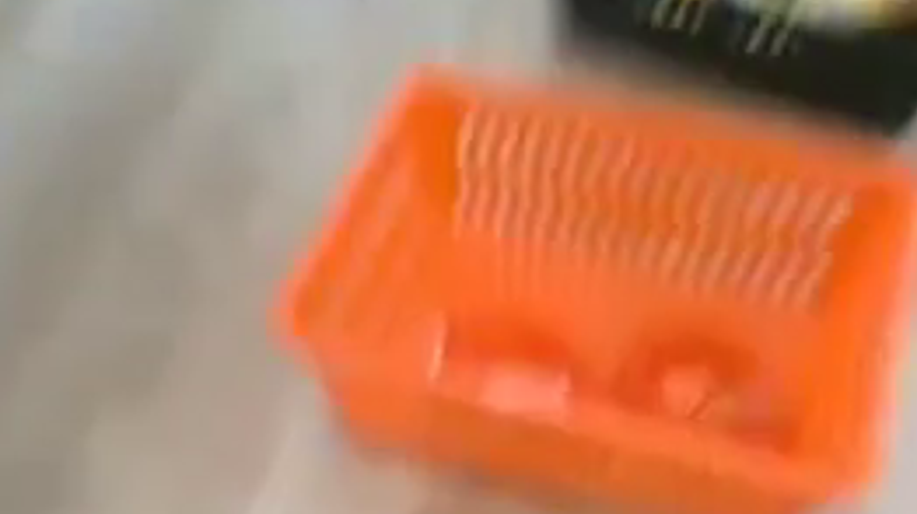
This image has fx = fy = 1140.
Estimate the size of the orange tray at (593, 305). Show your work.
Actual size ≈ 15.5 cm
Edge pixels: (324, 239), (895, 363)
Apparent size = √((895 - 324)² + (363 - 239)²) = 584 px
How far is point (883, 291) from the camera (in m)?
0.304
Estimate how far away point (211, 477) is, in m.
0.353
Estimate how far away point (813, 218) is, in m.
0.332
